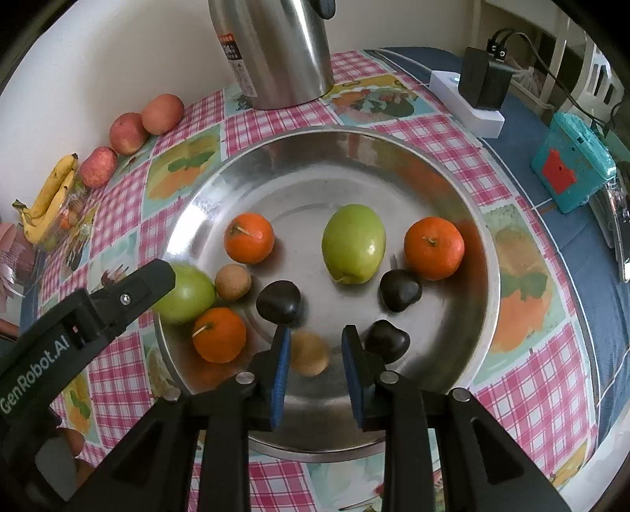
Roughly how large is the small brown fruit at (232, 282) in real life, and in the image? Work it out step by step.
Real span ≈ 2.5 cm
Edge pixels: (219, 269), (245, 295)
Span in pixels = √((245 - 219)² + (295 - 269)²) = 37 px
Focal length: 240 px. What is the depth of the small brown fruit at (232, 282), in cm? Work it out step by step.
Depth = focal length · real span / span in pixels = 240 · 2.5 / 37 = 16.2 cm
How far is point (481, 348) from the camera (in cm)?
10.1
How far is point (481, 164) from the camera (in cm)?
17.5
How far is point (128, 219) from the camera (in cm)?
22.9
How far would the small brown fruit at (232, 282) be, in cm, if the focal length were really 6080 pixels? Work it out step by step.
Depth = focal length · real span / span in pixels = 6080 · 2.5 / 37 = 410.8 cm
